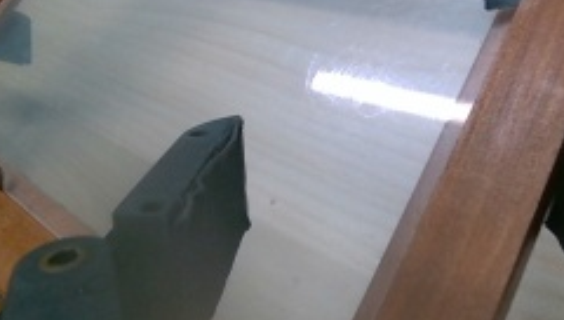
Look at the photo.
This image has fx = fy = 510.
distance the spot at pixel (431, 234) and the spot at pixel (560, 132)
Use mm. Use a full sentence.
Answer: In the real scene, the spot at pixel (431, 234) and the spot at pixel (560, 132) are separated by 25mm, point to point.
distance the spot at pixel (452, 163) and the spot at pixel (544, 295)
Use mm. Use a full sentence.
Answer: In the real scene, the spot at pixel (452, 163) and the spot at pixel (544, 295) are separated by 74mm, point to point.
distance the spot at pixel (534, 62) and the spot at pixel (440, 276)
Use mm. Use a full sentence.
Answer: In the real scene, the spot at pixel (534, 62) and the spot at pixel (440, 276) are separated by 37mm, point to point.
